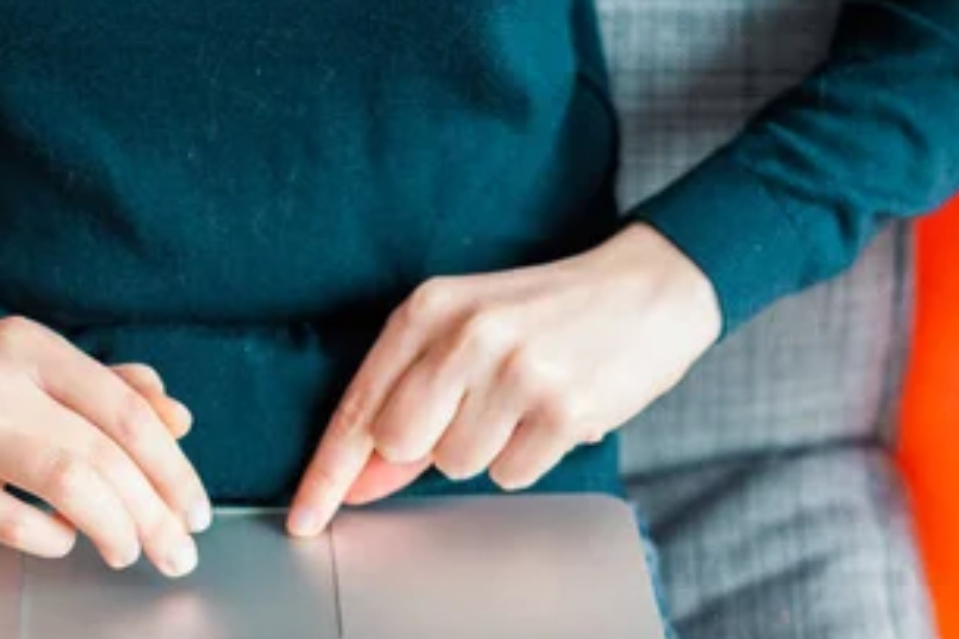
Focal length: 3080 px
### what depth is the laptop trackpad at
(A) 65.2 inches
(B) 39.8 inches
B

